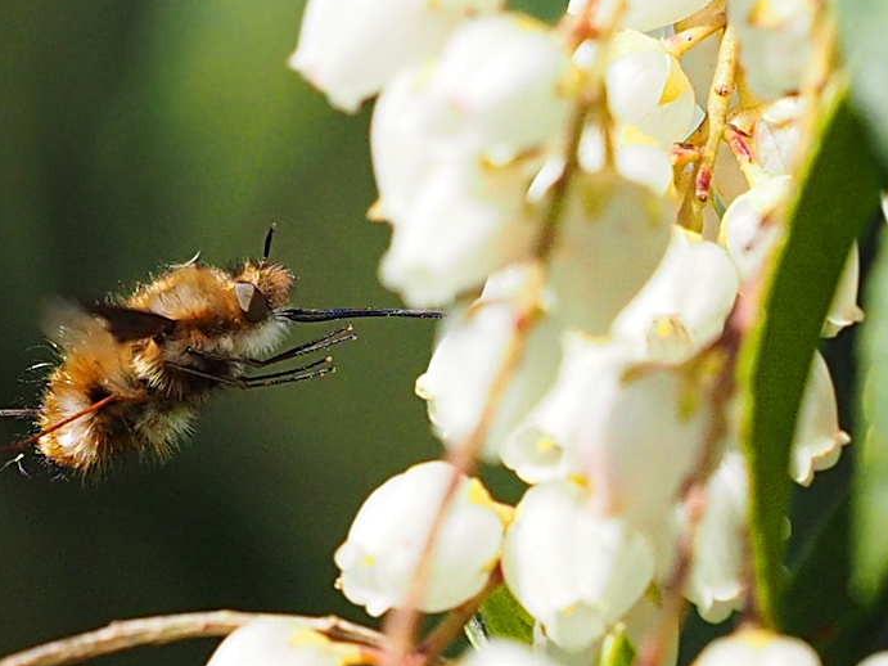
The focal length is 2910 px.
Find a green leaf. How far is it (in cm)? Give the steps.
Location: (799, 324)
Edge pixels: (762, 616), (846, 102)
Size in pixels = √((846 − 762)² + (616 − 102)²) = 521 px
True size ≈ 2.1 cm
Depth = focal length × true size / size in pixels = 2910 × 2.1 / 521 = 11.7 cm
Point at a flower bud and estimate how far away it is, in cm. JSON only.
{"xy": [369, 13], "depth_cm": 12.1}
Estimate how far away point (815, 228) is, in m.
0.115
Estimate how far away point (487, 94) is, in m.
0.110
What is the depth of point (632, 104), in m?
0.137
